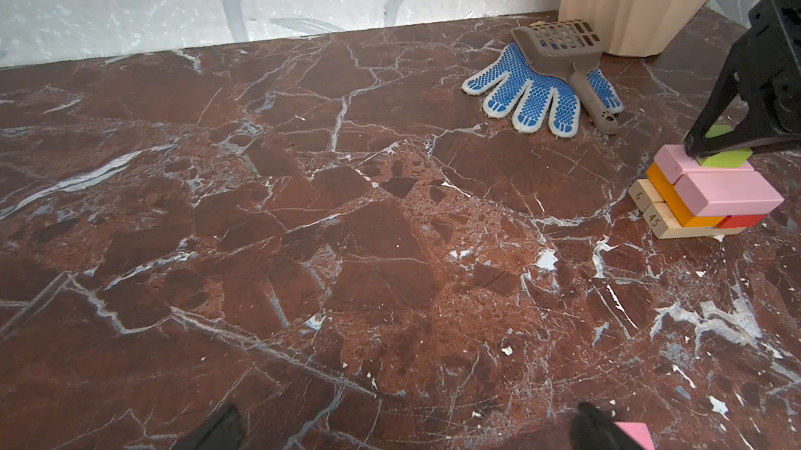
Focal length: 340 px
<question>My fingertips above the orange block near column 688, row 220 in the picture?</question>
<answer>No.</answer>
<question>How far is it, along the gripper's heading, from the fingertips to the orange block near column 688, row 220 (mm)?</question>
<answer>169 mm more.</answer>
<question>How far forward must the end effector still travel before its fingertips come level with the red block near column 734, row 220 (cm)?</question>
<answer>16.7 cm.</answer>
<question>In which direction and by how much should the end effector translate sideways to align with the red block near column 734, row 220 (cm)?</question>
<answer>My estimate is 25.4 cm to the right.</answer>
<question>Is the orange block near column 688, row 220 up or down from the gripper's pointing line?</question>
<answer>It's down.</answer>
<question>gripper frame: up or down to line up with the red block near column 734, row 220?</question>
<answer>Shift down.</answer>
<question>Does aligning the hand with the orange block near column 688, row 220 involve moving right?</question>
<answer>Yes</answer>
